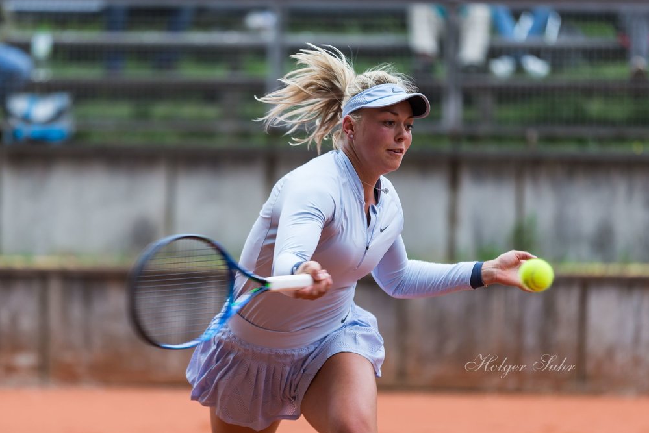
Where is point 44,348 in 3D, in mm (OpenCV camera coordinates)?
(-2276, 1072, 17013)

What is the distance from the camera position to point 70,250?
17985mm

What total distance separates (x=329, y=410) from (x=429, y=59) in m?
10.7

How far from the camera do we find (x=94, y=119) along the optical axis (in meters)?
18.0

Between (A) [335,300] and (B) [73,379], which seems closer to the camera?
(A) [335,300]

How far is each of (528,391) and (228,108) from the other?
3.60m

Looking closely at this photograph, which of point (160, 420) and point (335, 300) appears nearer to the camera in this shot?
point (335, 300)

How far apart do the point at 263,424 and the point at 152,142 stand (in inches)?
406

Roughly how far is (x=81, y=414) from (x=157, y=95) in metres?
3.95

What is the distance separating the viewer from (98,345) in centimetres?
1700

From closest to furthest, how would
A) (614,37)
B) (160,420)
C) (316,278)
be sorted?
1. (316,278)
2. (160,420)
3. (614,37)

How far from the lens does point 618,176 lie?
58.7 feet

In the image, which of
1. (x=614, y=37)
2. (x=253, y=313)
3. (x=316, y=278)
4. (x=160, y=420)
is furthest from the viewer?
(x=614, y=37)

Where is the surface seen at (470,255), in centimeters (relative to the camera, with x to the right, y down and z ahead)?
(123, 33, 1779)

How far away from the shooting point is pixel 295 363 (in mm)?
7997

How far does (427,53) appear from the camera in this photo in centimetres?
1784

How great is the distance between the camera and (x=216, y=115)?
1817 centimetres

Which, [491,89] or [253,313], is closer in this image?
[253,313]

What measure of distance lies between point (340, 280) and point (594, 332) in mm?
9433

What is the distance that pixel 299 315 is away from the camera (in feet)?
25.7

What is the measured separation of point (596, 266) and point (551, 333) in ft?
3.53

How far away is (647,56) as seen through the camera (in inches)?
697

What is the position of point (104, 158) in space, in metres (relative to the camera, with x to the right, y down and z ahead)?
(-1.88, -0.50, 17.91)
